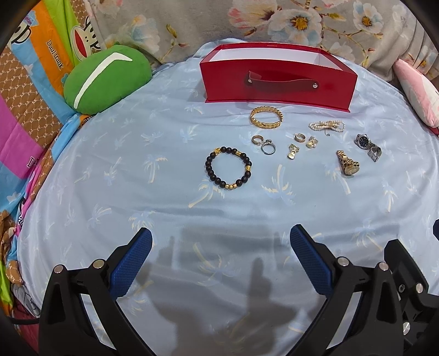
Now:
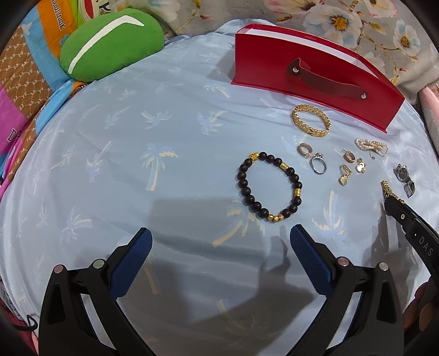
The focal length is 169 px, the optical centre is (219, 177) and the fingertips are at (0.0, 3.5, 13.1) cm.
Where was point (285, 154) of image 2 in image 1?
[241, 145]
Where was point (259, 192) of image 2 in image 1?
[220, 172]
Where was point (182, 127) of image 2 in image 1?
[170, 140]
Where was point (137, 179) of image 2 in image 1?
[141, 178]
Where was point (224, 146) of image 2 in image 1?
[197, 147]
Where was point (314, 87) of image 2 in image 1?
[269, 90]
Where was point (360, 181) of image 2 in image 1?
[310, 154]
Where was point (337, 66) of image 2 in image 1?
[287, 67]
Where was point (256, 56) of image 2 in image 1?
[219, 77]
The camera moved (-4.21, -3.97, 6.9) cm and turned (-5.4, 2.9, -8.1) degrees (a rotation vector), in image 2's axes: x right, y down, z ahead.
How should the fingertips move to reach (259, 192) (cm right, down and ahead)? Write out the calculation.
Match in image 1: (220, 172)
Lens distortion: small
With the camera's turn undone = (220, 172) rotated by (5.4, -2.9, 8.1) degrees = (213, 156)
Disparity in x = 213 - 259 = -46 px
Pixels from centre = 213 - 219 = -6 px
Depth = (focal length * move right - pixels from centre * move ahead) / disparity = (169 * (-4.21) - (-6) * 6.9) / (-46) = (-711.49 - (-41.4)) / (-46) = -670.09 / (-46) = 14.6 cm
Right of the camera = (x - centre x) * depth / focal length = (259 - 219) * 14.6 / 169 = 3.5 cm
Down from the camera = (y - centre y) * depth / focal length = (192 - 177) * 14.6 / 169 = 1.3 cm
Offset = (right, down, depth) - fingertips = (3.5, 1.3, 14.6) - (0.0, 3.5, 13.1) = (3.5, -2.2, 1.5) cm
Between the fingers? no
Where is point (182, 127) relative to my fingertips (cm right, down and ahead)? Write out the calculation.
Match in image 1: (170, 140)
Lens distortion: too large to triangulate
Estimated depth ~ 19.3 cm
Right of the camera ~ -4.4 cm
Down from the camera ~ -6.1 cm
Offset = (right, down, depth) - fingertips = (-4.4, -6.1, 19.3) - (0.0, 3.5, 13.1) = (-4.4, -9.6, 6.2) cm
Between the fingers? no
